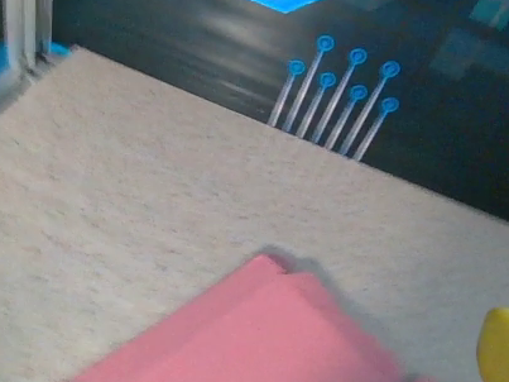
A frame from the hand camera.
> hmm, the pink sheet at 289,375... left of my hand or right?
Right
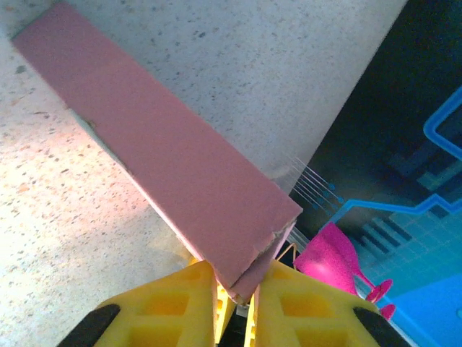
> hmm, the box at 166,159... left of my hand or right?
Left
